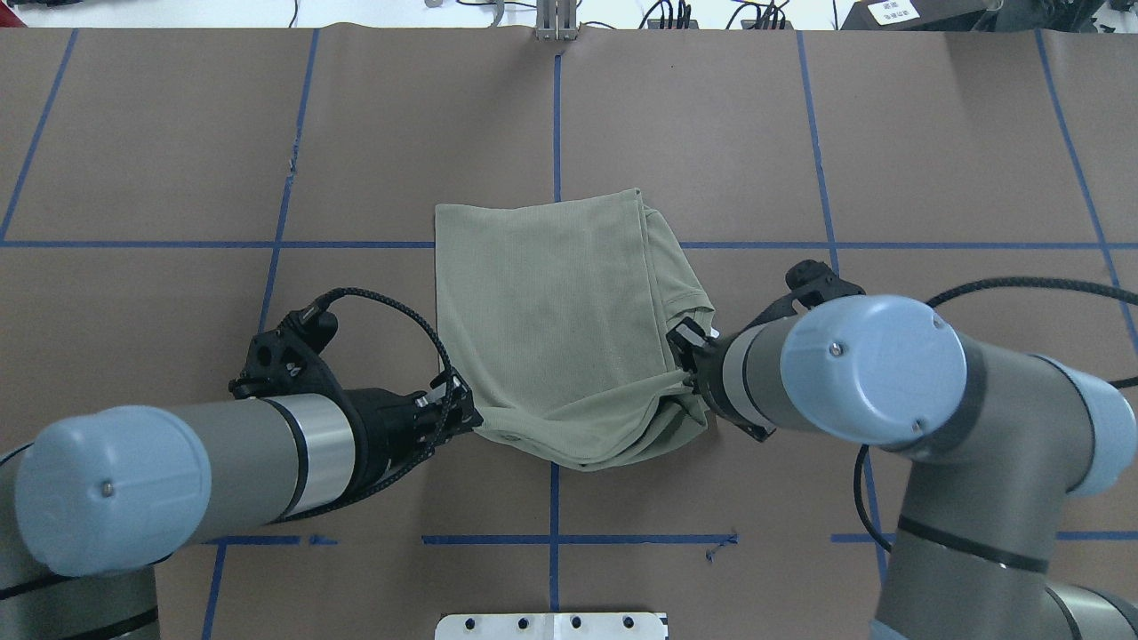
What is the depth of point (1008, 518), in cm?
32.5
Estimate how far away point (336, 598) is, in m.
0.732
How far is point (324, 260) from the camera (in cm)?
88.9
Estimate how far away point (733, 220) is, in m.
0.919
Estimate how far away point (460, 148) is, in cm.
95.3
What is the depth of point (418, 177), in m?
0.935
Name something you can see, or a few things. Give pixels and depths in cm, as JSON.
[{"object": "aluminium frame post", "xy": [556, 20], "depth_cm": 99.2}]
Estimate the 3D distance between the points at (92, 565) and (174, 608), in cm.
56.5
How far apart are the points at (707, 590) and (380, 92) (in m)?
0.863
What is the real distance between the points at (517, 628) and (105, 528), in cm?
53.0
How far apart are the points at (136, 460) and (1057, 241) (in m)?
1.114
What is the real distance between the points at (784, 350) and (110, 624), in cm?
40.0
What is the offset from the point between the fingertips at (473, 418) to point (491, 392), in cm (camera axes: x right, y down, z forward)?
-1.2, 0.1, 21.9
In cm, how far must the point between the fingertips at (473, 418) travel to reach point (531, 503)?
23.4
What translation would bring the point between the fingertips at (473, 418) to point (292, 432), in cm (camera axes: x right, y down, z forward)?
-6.8, -2.7, -22.5
